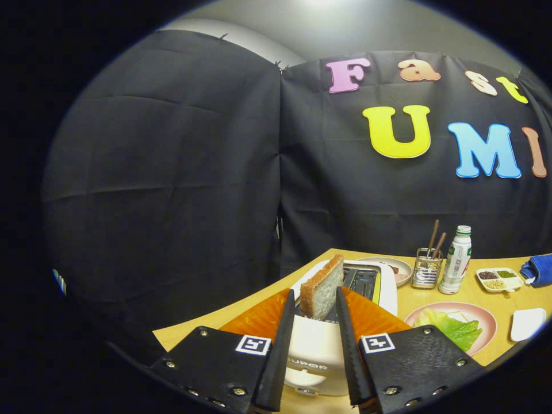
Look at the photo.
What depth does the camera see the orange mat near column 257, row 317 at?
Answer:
~9.3 cm.
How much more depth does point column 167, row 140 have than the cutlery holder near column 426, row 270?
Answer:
~24.0 cm.
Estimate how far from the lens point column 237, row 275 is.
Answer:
~81.2 cm.
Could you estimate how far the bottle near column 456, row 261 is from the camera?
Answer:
~26.5 cm.
